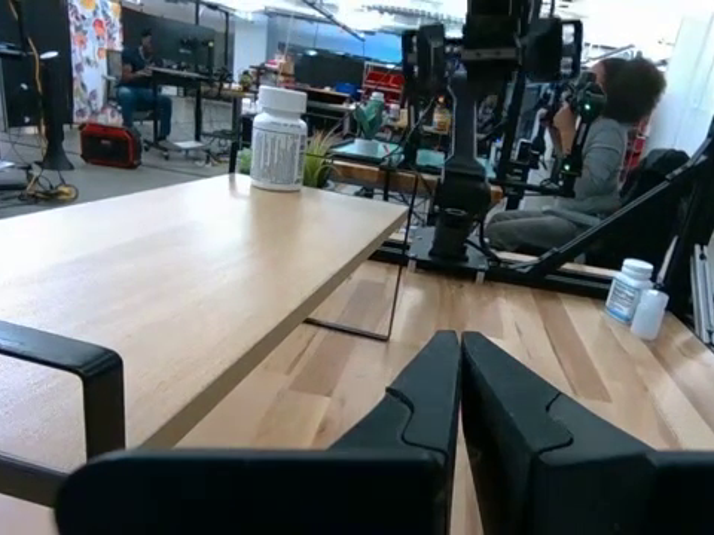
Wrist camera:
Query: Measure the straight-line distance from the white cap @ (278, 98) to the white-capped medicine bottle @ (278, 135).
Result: The distance separating the white cap @ (278, 98) and the white-capped medicine bottle @ (278, 135) is roughly 3.3 cm.
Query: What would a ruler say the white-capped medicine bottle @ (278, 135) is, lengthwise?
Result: The estimate for the length of the white-capped medicine bottle @ (278, 135) is 9.2 cm.
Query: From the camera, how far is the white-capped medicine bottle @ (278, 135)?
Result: The camera sees the white-capped medicine bottle @ (278, 135) at a depth of 44.1 cm.
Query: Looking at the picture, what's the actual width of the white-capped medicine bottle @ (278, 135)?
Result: The white-capped medicine bottle @ (278, 135) has a width of 4.8 cm.
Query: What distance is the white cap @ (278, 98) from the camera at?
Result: The image puts the white cap @ (278, 98) at a depth of 43.4 cm.
